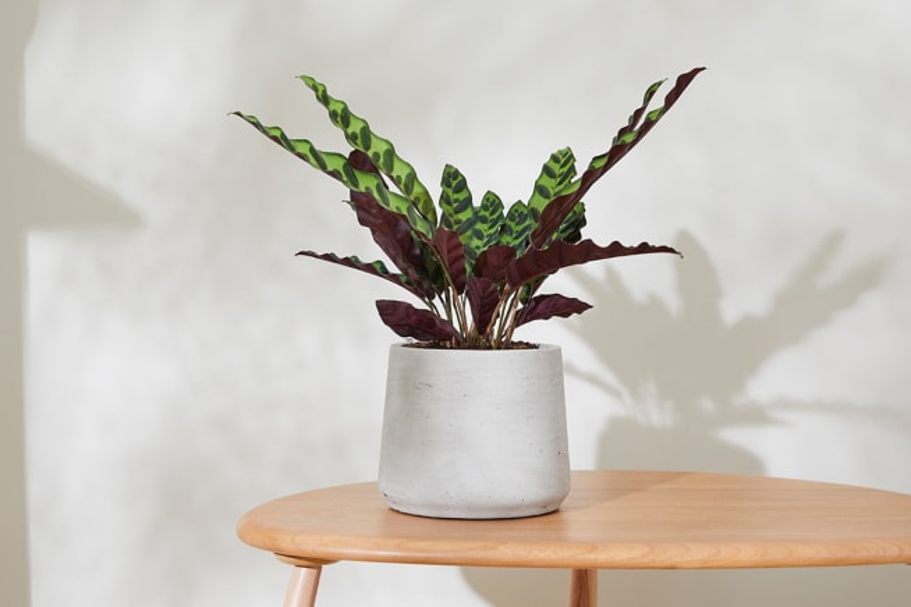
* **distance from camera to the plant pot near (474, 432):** 1.4m
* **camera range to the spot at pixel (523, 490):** 1.4m
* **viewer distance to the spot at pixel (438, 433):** 1.4m
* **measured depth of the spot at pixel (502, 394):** 1.4m
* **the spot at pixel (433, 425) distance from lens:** 1.4m
